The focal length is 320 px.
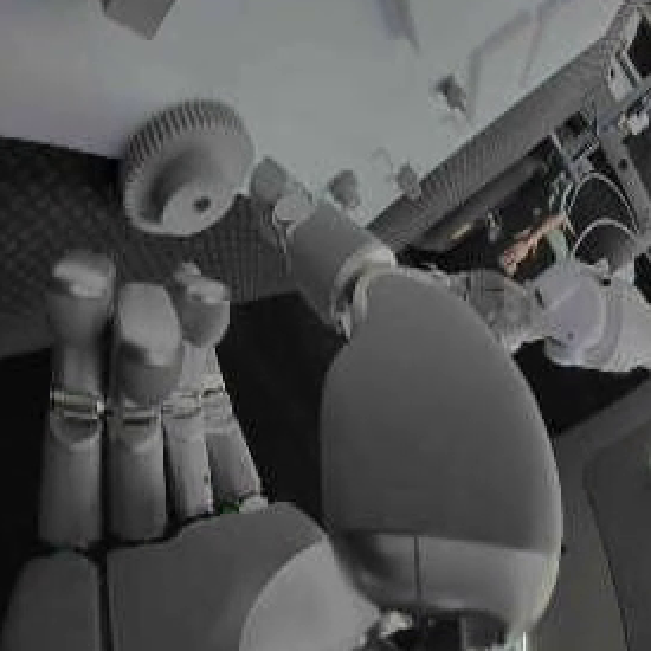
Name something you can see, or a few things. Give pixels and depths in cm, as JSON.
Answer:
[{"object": "gear", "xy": [185, 162], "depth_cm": 10.7}]

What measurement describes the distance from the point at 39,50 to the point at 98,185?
6.5 centimetres

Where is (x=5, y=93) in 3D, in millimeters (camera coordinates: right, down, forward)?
(-88, -54, 51)

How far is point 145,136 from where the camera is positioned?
98 millimetres

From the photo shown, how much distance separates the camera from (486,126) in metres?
0.321

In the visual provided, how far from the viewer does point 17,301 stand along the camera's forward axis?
0.398 feet

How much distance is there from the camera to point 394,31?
0.421 feet

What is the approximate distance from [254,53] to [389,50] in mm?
76

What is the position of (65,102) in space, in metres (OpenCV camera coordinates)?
(-0.079, -0.057, 0.068)

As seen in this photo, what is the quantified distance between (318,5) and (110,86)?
0.078 meters

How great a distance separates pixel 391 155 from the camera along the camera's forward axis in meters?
0.253

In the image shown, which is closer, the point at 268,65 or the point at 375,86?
the point at 268,65

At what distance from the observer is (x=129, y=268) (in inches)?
6.98

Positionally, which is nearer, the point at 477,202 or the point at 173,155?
the point at 173,155

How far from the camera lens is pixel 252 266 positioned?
1.008ft

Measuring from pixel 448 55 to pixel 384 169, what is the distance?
110 mm

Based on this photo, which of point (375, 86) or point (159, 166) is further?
point (375, 86)

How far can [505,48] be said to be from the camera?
0.171m
